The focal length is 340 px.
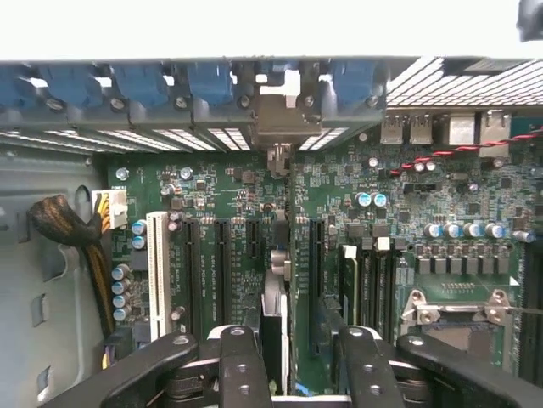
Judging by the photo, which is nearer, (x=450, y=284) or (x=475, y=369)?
(x=475, y=369)

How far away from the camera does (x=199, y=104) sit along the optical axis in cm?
10.6

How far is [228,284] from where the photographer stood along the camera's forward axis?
220 mm

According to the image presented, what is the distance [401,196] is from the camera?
0.713ft

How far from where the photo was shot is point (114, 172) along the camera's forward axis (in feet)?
0.71

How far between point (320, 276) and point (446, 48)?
167mm

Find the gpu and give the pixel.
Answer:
(273,326)

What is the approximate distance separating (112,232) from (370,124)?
0.584 feet

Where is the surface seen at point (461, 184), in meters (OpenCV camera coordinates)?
(0.124, -0.015, 0.216)

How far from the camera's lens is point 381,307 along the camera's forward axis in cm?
22.1

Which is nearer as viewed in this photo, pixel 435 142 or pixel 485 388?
pixel 485 388

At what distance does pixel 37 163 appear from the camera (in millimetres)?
162

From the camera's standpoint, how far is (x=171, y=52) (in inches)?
2.55

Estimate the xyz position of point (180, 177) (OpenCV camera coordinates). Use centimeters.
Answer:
(-5.8, -2.0, 21.6)

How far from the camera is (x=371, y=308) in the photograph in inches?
8.63

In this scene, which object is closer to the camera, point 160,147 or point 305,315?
point 160,147

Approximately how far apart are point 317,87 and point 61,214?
0.13 m

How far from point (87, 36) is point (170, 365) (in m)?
0.08
